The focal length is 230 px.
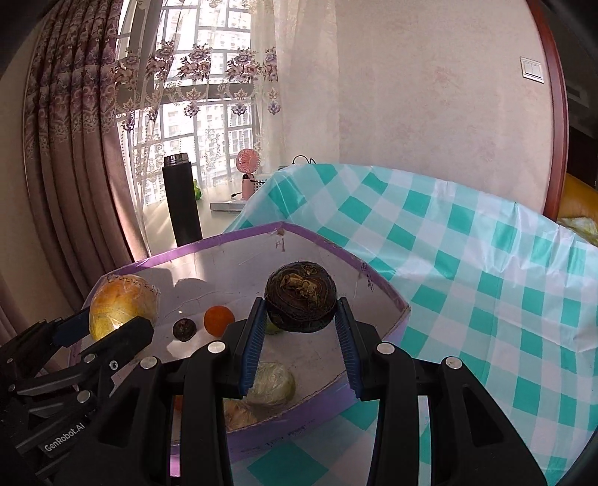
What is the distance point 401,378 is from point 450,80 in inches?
38.92

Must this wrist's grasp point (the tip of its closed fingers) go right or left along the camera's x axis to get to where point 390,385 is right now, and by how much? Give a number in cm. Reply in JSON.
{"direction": "right", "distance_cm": 2.7}

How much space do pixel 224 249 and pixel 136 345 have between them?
0.246 metres

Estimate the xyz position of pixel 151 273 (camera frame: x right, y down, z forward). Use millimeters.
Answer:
(-217, 36, 284)

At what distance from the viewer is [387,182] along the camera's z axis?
538 mm

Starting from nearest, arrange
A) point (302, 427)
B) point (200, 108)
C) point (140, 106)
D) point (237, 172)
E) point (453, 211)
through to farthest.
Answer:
point (302, 427) < point (453, 211) < point (140, 106) < point (200, 108) < point (237, 172)

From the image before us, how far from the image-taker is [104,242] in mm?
528

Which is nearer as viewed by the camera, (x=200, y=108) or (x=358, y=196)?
(x=358, y=196)

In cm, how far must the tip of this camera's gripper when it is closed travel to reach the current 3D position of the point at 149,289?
10.4

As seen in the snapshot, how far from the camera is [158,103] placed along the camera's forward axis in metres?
0.631

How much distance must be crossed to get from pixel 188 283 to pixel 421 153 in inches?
36.43

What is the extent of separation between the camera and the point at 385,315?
22.2cm

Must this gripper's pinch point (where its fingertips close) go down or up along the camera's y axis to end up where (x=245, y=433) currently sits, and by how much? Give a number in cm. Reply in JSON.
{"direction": "down", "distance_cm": 7.5}

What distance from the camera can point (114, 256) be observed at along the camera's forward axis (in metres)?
0.566

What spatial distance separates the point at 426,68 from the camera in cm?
59.9

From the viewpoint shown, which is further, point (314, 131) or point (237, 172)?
point (237, 172)

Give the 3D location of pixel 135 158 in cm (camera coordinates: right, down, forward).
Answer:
(-64.8, -35.2, 68.1)

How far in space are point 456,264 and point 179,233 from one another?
608 millimetres

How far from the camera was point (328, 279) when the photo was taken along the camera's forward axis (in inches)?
4.84

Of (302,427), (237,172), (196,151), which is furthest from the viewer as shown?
(237,172)

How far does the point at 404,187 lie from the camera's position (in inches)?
20.07

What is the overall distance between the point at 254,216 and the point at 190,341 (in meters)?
0.230

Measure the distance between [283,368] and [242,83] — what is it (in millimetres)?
1142

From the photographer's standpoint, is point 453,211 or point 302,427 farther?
point 453,211

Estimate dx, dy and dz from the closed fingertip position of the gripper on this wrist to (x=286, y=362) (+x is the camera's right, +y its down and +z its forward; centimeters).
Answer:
(-1.9, 10.8, 14.0)

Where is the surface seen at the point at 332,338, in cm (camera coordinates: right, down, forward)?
(4.3, 12.3, 29.9)

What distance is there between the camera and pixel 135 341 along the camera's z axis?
0.098 m
